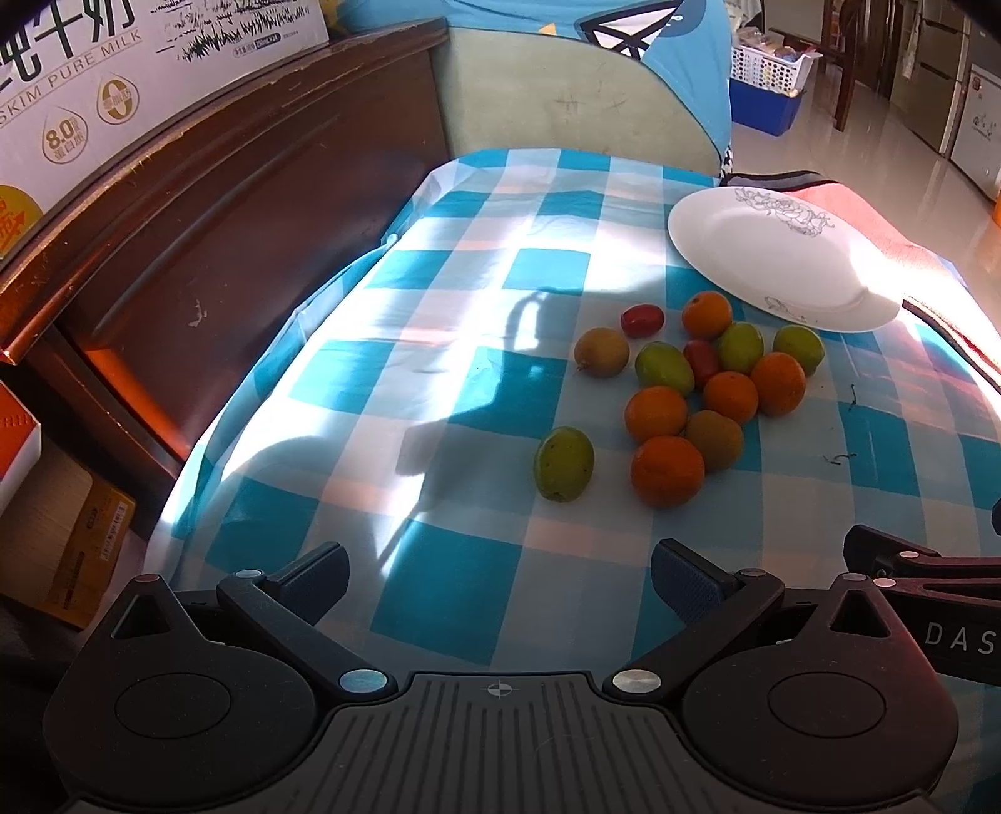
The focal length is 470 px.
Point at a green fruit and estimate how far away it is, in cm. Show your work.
Location: (564, 456)
Endpoints: (564, 427), (564, 501)
Apparent span = 501 - 427 = 74 px
Physical span ≈ 3.4 cm
Distance from the camera = focal length · physical span / apparent span = 470 · 3.4 / 74 = 21.6 cm
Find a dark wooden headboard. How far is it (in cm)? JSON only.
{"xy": [147, 298], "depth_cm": 17.9}
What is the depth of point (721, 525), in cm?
20.0
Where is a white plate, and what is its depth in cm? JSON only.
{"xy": [790, 258], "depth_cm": 30.7}
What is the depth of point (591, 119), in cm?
41.3
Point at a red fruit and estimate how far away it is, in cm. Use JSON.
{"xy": [641, 320], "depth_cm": 26.3}
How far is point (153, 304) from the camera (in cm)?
18.3
